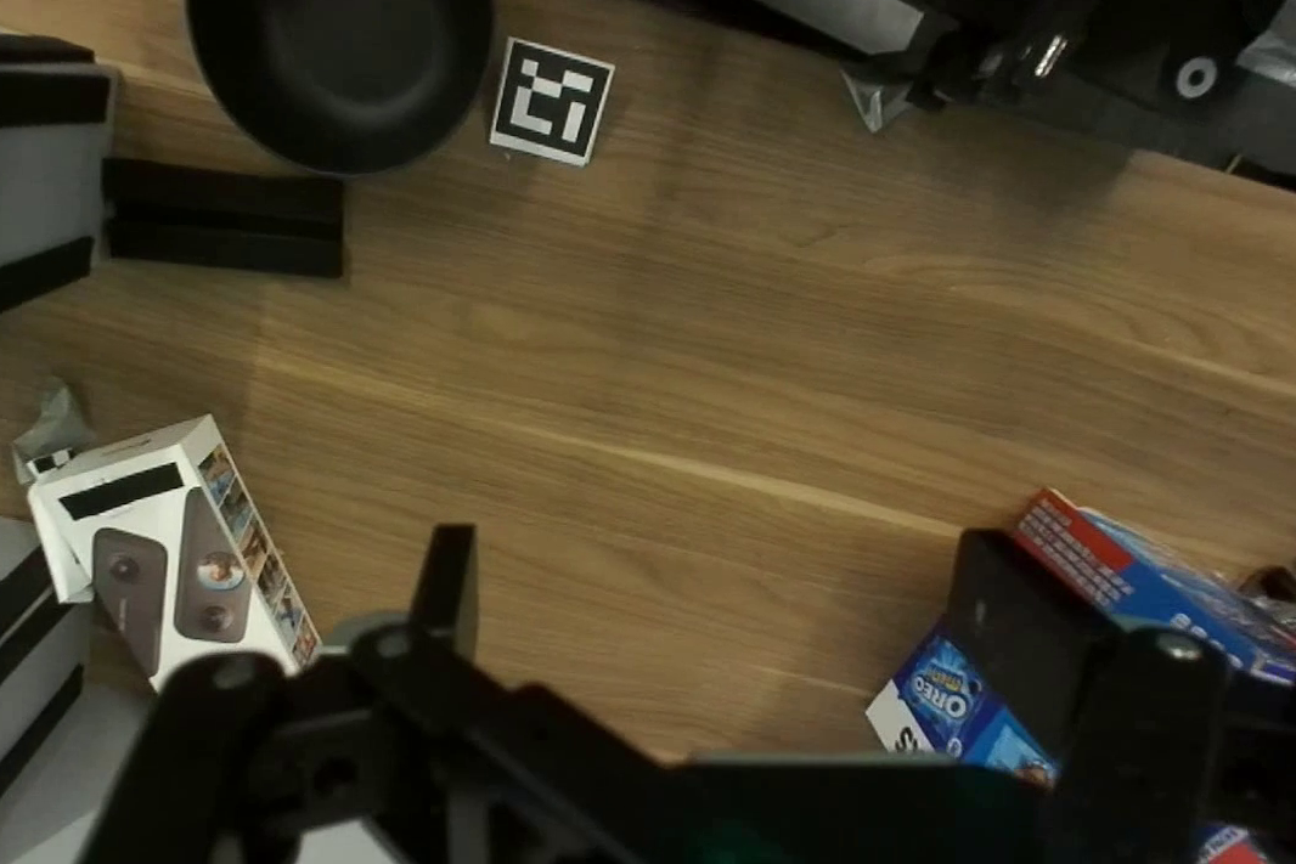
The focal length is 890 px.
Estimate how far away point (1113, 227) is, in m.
0.594
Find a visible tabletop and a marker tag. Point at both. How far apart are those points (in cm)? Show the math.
Visible tabletop: at (693, 331), depth ≈ 62.9 cm
Marker tag: at (553, 100), depth ≈ 56.3 cm
Difference across the image ≈ 17.0 cm
Depth difference = 62.9 - 56.3 = 6.6 cm
Distance = √(difference across the image² + depth difference²) = √(17.0² + 6.6²) = 18.2 cm
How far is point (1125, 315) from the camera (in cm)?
61.5
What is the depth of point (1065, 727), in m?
0.128
